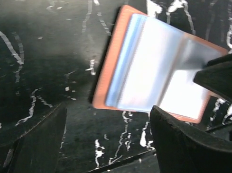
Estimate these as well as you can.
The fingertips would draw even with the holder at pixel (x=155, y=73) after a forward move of 6 cm.
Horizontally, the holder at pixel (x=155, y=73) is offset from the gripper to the right.
